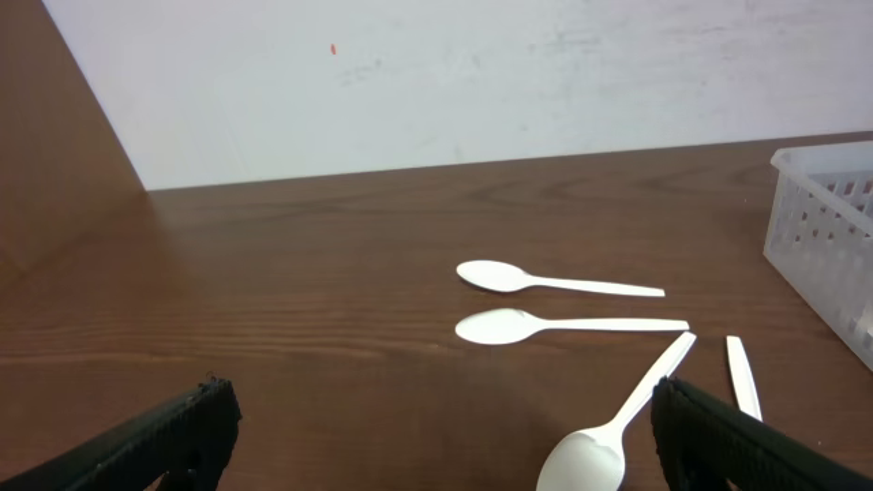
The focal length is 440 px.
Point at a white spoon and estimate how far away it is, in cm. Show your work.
Location: (501, 326)
Endpoints: (456, 326), (688, 326)
Span in the image = 688 - 456 = 232 px
True span ≈ 17.0 cm
Distance = focal length * true span / span in the image = 440 * 17.0 / 232 = 32.2 cm
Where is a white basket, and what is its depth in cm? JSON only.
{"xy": [820, 233], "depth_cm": 29.5}
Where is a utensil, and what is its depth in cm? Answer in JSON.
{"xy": [583, 468], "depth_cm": 24.0}
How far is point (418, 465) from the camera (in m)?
0.257
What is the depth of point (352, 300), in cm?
39.2
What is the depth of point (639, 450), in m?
0.249
